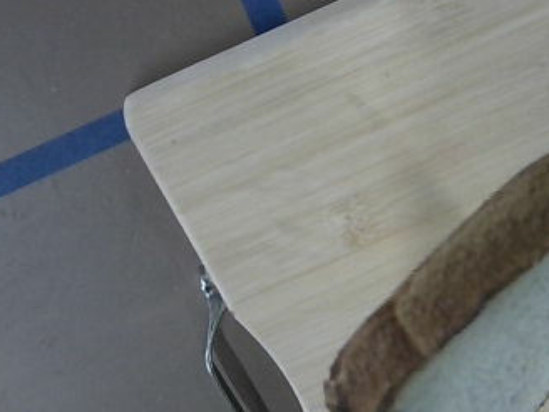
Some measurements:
### Looking at this photo, is the spot at pixel [430, 375] or the spot at pixel [37, 255] farther from where the picture was taken? Format: JSON
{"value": "spot at pixel [37, 255]"}

### Tell me the distance from the camera to the spot at pixel [536, 74]. In centimeters, please. Format: JSON
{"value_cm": 22.6}

### Please estimate how far the spot at pixel [536, 74] lies from the spot at pixel [430, 375]. In centimeters, please. Format: JSON
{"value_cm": 11.5}

### What's the camera depth reading for the spot at pixel [544, 297] in centimeters? Format: JSON
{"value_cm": 15.9}

